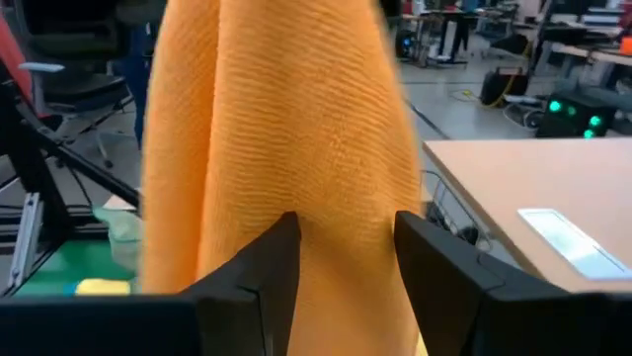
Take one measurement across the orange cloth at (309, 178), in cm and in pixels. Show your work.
Physical size ≈ 10.1 cm
Edge pixels: (142, 178), (419, 178)
Size in the image = 419 − 142 = 277 px
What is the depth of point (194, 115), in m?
0.11
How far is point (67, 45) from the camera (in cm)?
13.5
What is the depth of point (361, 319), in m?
0.11
